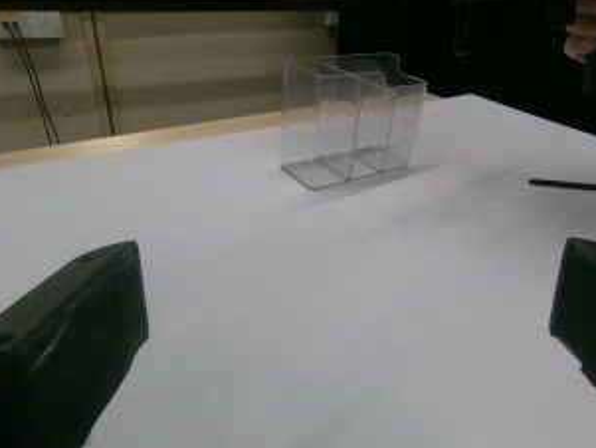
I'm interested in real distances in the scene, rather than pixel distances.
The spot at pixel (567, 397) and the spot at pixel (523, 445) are 4 centimetres apart.
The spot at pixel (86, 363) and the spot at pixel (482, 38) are 131 centimetres apart.
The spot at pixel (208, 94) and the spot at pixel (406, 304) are 148 centimetres apart.
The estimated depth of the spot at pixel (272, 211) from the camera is 35 centimetres.
